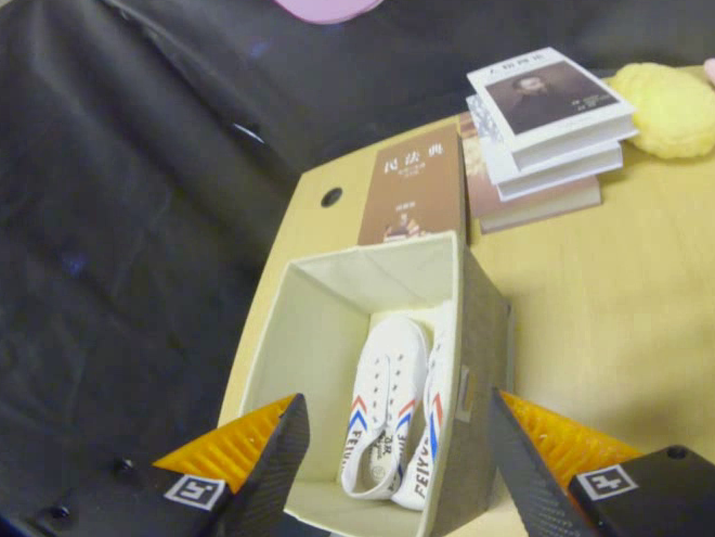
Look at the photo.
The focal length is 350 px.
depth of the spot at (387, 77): 74 centimetres.
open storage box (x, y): (304, 318)
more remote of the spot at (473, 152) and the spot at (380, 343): The spot at (473, 152).
